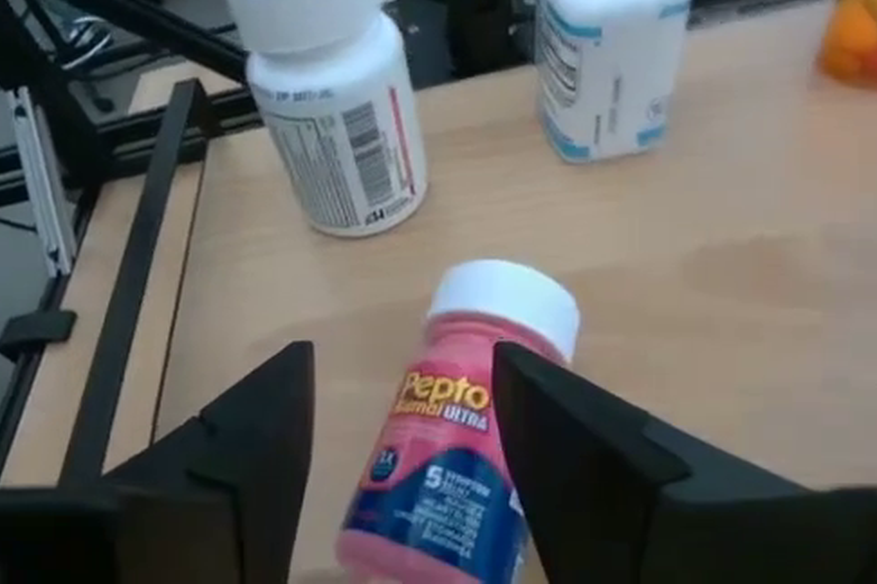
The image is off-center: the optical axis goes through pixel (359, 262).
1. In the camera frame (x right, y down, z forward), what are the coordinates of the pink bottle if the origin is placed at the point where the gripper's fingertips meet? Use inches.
(0.1, 0.9, -0.6)
